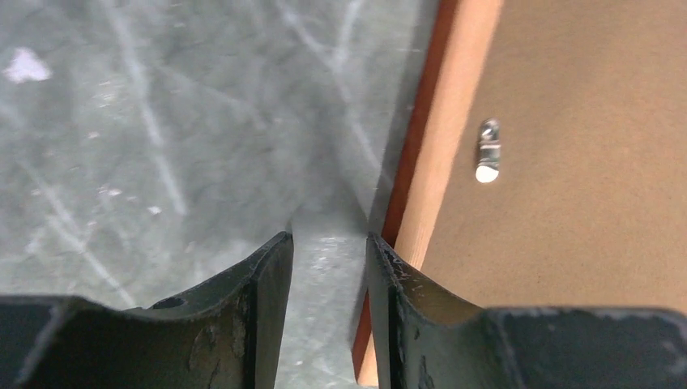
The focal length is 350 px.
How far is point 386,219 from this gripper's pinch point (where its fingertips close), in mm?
27

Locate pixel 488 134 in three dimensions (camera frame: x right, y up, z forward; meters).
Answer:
(0.060, 0.025, 0.143)

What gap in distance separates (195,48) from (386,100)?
0.071m

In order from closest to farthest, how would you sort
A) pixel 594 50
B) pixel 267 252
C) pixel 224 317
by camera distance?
pixel 224 317, pixel 267 252, pixel 594 50

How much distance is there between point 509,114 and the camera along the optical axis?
141 mm

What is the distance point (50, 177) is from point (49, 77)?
1.45 inches

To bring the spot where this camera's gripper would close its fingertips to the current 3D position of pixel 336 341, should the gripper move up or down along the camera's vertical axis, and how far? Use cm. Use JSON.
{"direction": "down", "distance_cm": 5.7}

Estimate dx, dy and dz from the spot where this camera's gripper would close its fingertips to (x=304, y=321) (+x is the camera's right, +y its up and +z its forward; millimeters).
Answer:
(-13, -44, 22)

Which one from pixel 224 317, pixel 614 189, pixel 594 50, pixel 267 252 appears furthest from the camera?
pixel 614 189

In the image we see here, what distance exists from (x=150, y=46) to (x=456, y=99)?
10.9cm

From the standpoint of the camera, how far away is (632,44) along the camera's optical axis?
136 millimetres

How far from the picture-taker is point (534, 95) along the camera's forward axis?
5.48 inches

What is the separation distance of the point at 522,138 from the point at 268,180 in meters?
0.106

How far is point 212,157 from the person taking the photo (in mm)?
135

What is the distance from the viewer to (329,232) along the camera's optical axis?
0.154 metres

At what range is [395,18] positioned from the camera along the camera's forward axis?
0.124 metres

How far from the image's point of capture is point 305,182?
0.144 m

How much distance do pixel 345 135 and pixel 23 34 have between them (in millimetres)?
111

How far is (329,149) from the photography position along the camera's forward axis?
140 millimetres

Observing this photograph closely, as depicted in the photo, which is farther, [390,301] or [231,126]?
[231,126]

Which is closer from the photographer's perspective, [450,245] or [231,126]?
[231,126]

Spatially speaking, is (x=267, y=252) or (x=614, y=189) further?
(x=614, y=189)

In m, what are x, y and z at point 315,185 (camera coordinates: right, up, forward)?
(-0.011, 0.005, 0.144)

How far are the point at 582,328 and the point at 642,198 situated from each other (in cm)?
17.4

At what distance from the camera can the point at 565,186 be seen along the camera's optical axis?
15.5 centimetres

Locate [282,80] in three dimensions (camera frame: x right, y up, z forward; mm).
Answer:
(-22, 42, 127)

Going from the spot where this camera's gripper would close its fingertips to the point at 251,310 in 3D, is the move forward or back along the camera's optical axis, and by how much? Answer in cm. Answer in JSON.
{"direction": "back", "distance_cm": 6.8}
